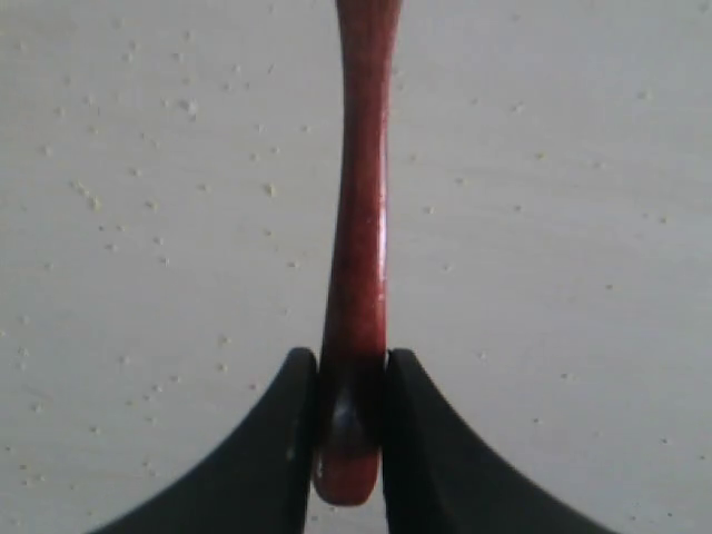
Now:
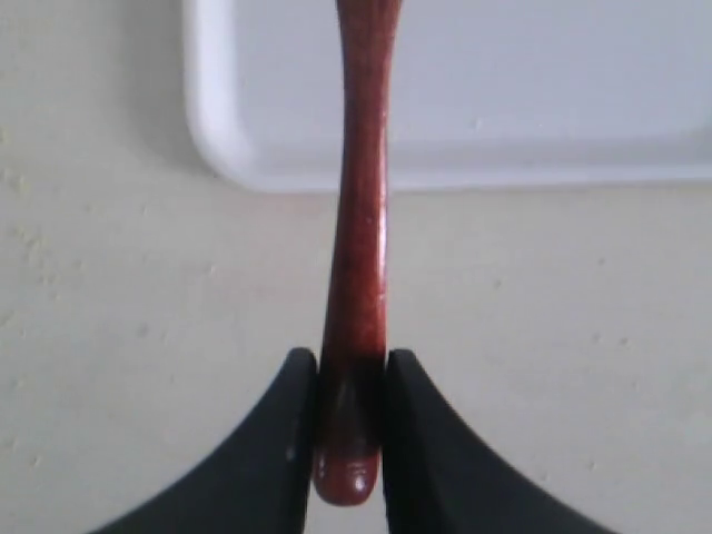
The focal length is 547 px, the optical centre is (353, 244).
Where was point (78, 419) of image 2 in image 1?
out of view
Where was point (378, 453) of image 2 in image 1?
on the gripper
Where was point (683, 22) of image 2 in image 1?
out of view
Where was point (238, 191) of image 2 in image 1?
out of view
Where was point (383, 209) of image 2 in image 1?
moved
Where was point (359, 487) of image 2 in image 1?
moved
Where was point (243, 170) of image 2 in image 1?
out of view
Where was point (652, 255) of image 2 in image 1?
out of view
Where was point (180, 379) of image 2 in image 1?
out of view
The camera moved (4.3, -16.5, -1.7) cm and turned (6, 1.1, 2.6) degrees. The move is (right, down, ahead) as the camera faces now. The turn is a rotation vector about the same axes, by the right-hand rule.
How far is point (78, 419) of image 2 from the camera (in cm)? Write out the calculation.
Match in image 1: out of view, so can't triangulate
Estimated depth ≈ 21.9 cm
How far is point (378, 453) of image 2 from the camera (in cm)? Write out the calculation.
Match in image 1: it moves with the camera, so can't triangulate
Estimated depth ≈ 11.0 cm
